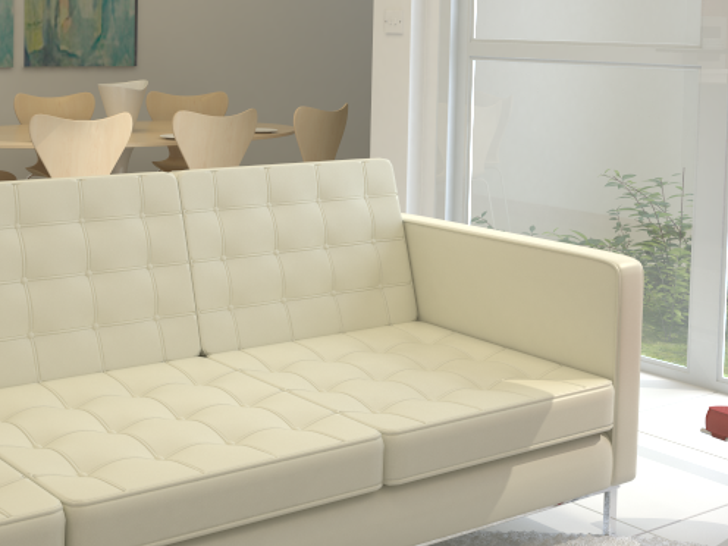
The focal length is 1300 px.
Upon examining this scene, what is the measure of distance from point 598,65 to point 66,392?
2.94 meters

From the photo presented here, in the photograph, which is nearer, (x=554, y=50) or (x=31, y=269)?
(x=31, y=269)

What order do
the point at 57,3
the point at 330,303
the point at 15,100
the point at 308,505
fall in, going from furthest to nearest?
1. the point at 57,3
2. the point at 15,100
3. the point at 330,303
4. the point at 308,505

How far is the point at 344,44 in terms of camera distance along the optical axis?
9.62m

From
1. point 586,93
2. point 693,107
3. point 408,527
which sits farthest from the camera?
point 586,93

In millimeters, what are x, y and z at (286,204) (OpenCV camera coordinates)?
(-219, -194, 3710)

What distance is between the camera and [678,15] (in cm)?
496

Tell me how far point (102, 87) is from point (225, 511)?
15.0ft

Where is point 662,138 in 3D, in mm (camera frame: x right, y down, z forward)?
(1139, -520, 5090)

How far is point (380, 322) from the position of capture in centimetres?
387

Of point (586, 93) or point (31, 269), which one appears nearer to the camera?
point (31, 269)

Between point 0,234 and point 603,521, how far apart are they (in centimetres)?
174

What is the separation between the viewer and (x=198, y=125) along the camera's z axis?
246 inches

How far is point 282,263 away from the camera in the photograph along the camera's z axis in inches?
145

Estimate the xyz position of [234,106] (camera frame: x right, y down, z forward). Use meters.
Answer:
(-0.91, -1.17, 9.06)

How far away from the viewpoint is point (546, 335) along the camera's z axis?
11.8 ft

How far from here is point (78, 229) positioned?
3.27 metres

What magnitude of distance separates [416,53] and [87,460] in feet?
11.7

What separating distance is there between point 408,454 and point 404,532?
18 cm

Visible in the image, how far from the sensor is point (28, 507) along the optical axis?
2.40 metres

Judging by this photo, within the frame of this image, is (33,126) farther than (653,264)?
Yes

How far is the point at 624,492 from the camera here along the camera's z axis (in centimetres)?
394

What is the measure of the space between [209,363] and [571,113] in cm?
253
